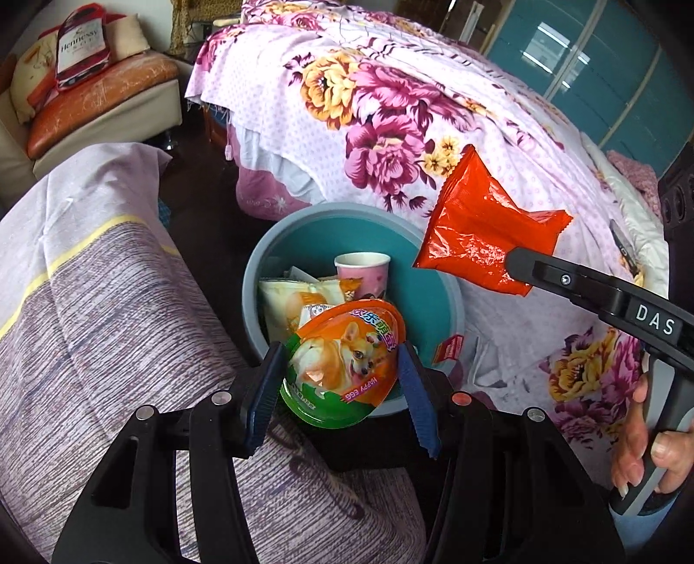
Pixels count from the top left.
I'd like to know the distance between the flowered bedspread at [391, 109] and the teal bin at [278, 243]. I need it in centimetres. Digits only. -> 21.1
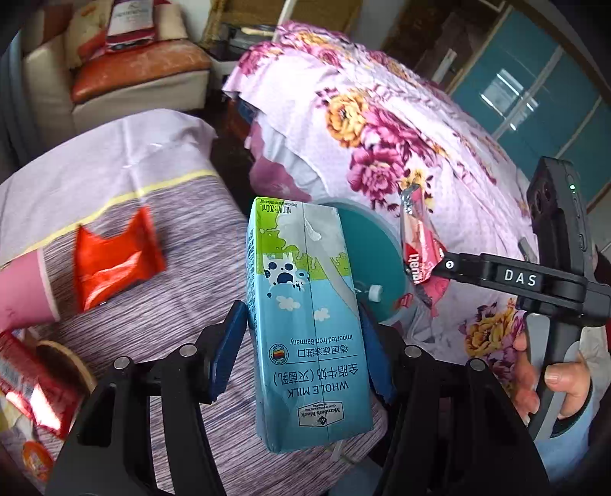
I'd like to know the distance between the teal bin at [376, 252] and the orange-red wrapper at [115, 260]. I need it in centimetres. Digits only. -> 43.3
